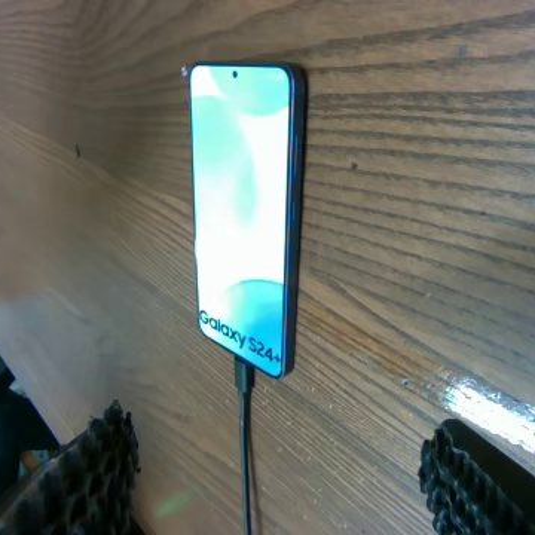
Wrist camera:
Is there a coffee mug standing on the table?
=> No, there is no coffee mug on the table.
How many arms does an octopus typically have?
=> An octopus typically has eight arms.
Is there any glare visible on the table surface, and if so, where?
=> Yes, there is a bright patch of glare on the table toward the lower right of the photo.
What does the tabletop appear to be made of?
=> The tabletop appears to be made of wood with a visible grain.
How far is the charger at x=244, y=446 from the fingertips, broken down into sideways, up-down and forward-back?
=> Estimate: 33 mm left, 160 mm down and 157 mm forward.
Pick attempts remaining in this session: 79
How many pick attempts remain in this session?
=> 79 pick attempts
